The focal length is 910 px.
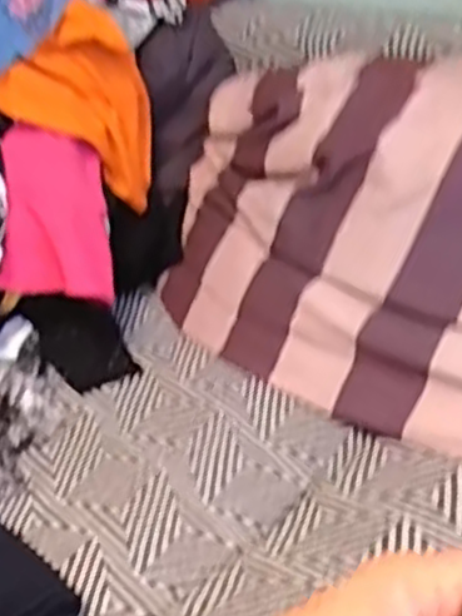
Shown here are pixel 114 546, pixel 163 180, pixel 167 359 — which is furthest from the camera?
pixel 163 180

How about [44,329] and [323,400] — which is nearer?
[323,400]

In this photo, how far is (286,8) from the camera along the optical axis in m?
1.334

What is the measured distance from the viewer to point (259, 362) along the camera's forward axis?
1080 millimetres

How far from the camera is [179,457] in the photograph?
3.228 feet

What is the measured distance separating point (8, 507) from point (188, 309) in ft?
1.208

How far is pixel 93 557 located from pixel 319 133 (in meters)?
0.544

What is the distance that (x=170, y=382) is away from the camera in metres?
1.098

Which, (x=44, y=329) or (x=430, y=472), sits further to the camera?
(x=44, y=329)

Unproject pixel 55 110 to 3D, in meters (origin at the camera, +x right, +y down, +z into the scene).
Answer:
(-0.214, -0.239, 1.113)

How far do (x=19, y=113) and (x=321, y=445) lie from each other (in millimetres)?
522

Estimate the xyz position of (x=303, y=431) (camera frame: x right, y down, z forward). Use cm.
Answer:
(8.1, 13.8, 101.3)

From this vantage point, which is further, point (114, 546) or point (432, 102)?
point (432, 102)

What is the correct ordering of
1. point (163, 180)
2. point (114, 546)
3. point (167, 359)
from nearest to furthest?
point (114, 546), point (167, 359), point (163, 180)

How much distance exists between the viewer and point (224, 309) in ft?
3.714

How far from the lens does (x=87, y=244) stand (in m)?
1.087

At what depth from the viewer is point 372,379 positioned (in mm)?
997

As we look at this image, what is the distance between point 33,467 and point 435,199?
52.7 cm

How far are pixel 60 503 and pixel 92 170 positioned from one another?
1.394 feet

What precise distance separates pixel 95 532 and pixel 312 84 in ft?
1.944

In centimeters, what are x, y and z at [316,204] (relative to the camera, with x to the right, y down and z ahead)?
(9.7, -11.7, 105.9)

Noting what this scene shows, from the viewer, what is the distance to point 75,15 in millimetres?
1103

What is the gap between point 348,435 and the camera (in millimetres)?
1006
